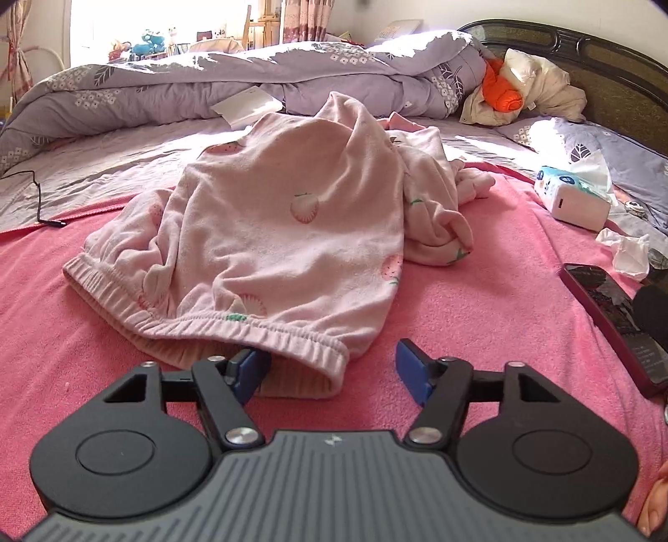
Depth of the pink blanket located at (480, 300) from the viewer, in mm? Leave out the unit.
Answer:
213
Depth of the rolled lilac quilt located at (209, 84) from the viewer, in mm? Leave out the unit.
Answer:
667
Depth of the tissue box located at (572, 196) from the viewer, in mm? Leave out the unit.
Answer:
333
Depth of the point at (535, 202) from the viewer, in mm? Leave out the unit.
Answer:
399
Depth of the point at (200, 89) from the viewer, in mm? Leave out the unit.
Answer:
660
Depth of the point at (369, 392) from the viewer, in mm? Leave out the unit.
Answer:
147
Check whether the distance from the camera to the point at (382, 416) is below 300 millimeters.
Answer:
Yes.
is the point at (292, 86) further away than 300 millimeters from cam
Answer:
Yes.
